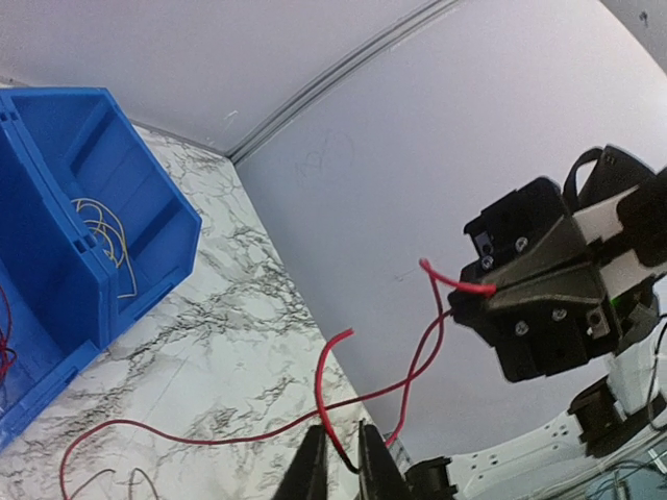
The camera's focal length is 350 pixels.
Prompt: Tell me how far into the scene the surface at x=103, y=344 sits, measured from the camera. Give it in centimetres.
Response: About 22.9 centimetres.

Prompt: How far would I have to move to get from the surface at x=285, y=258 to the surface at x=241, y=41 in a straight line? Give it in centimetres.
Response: About 45.8 centimetres.

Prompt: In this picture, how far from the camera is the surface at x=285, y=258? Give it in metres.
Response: About 0.769 metres.

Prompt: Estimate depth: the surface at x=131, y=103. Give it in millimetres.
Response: About 500 millimetres.

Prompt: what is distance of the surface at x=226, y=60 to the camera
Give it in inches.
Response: About 21.2 inches.

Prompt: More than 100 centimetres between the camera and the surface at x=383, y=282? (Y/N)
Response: N.

